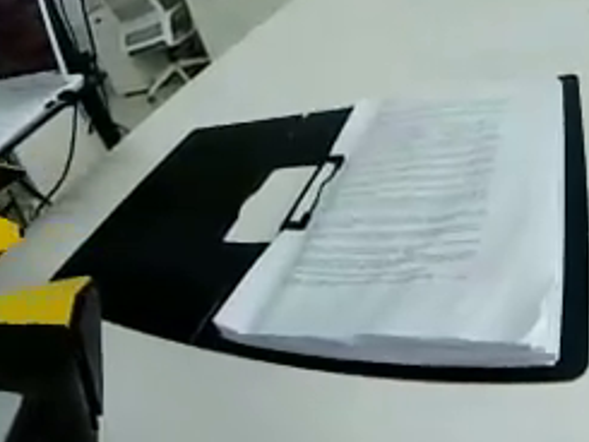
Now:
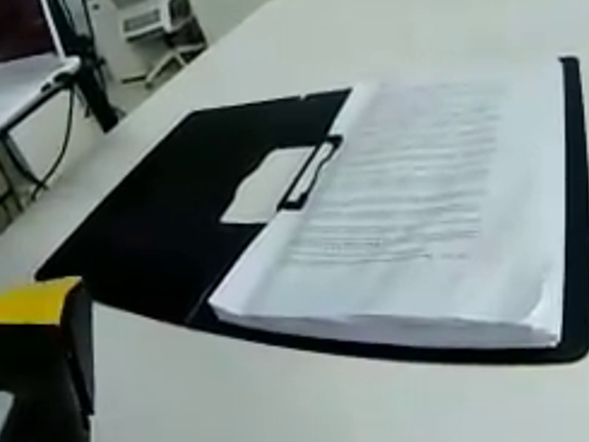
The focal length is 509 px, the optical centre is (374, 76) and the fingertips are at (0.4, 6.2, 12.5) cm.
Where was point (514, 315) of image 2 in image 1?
[513, 334]
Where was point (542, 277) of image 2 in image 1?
[540, 296]
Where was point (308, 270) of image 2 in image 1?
[312, 290]
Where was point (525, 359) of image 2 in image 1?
[524, 377]
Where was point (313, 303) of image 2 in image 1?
[317, 323]
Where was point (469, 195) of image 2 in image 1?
[470, 215]
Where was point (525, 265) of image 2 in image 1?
[524, 284]
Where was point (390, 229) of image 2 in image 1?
[392, 250]
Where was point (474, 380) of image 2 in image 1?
[475, 398]
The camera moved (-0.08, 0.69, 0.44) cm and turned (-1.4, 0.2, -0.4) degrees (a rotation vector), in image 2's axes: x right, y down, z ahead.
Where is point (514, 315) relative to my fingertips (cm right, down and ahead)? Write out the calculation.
In image 1: (513, 334)
Lens distortion: too large to triangulate
Depth by eye ≈ 22.4 cm
Right of the camera ≈ 6.9 cm
Down from the camera ≈ 11.8 cm
From the fingertips = (right, down, depth) - fingertips = (6.9, 11.8, 22.4) - (0.4, 6.2, 12.5) = (6.5, 5.6, 9.9) cm
Is that point where the fingertips would close? no
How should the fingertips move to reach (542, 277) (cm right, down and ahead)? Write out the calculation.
In image 1: (540, 296)
Lens distortion: too large to triangulate
Depth by eye ≈ 24.1 cm
Right of the camera ≈ 8.8 cm
Down from the camera ≈ 10.5 cm
From the fingertips = (right, down, depth) - fingertips = (8.8, 10.5, 24.1) - (0.4, 6.2, 12.5) = (8.4, 4.3, 11.6) cm
Is that point where the fingertips would close? no
